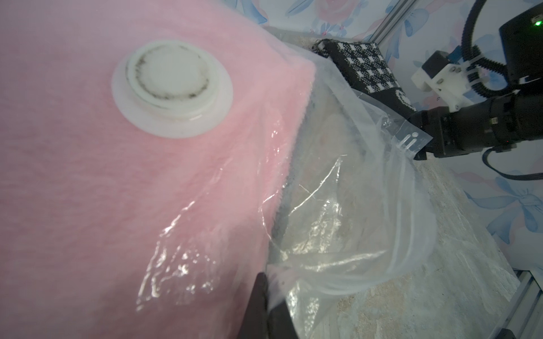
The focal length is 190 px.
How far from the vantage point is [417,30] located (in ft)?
1.85

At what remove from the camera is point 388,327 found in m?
0.29

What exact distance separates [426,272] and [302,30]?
1.972 feet

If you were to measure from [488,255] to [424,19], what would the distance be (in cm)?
60.5

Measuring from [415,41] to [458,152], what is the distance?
48.5 cm

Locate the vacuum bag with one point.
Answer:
(338, 223)

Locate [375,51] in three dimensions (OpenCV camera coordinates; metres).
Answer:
(0.293, -0.308, 0.514)

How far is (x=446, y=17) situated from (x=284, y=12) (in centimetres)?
44.1

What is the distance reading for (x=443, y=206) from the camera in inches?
17.43

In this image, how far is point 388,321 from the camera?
28.9 cm

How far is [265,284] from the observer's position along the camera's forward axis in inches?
3.25

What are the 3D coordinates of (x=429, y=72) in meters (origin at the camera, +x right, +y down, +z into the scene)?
(0.255, -0.149, 0.298)

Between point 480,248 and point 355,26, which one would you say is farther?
point 355,26

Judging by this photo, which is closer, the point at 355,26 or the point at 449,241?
the point at 449,241

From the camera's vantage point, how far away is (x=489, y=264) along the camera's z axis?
1.388 ft

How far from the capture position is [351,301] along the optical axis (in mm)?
281

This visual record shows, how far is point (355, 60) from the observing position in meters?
0.47

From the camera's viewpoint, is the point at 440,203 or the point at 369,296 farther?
the point at 440,203
